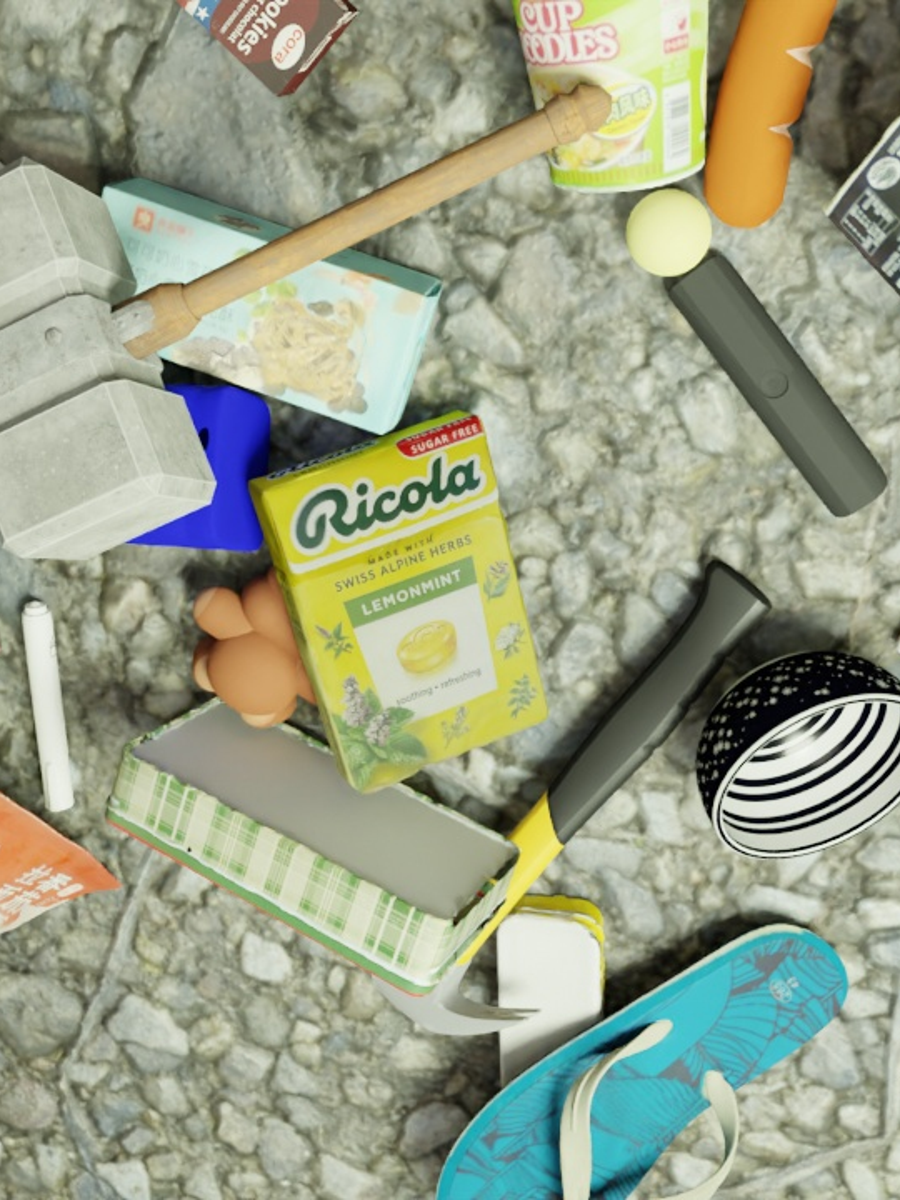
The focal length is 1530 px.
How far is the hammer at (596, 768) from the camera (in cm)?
84.2
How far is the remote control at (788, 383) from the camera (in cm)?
75.6
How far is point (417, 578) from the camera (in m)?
0.776
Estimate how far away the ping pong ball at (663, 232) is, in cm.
72.7
